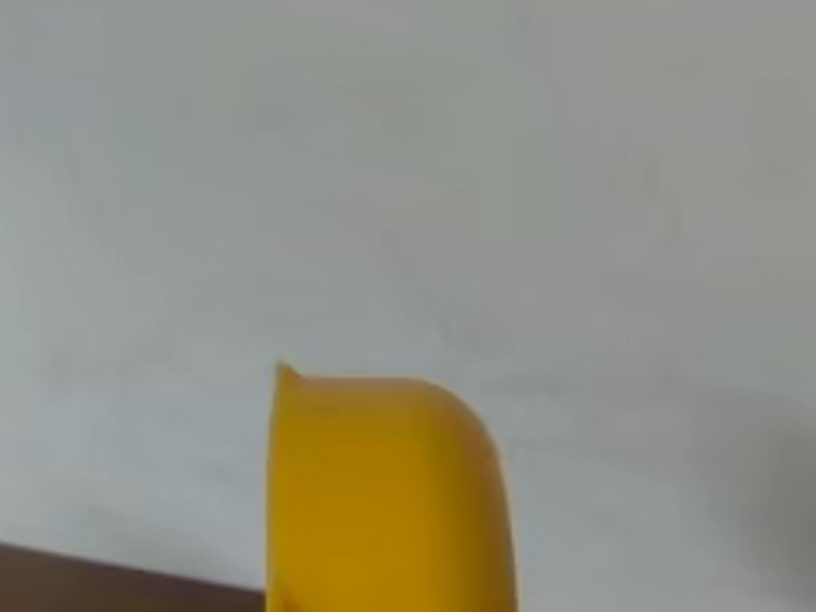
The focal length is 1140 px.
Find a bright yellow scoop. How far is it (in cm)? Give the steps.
Pixel: (390, 533)
Endpoints: (268, 594), (513, 604)
Size in the image = sqrt((513 - 268)**2 + (604 - 594)**2) = 245 px
Real size ~ 2.5 cm
Depth = focal length * real size / size in the image = 1140 * 2.5 / 245 = 11.6 cm
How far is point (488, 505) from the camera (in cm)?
12.1
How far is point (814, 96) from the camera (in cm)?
28.0
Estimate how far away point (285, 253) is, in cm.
40.3
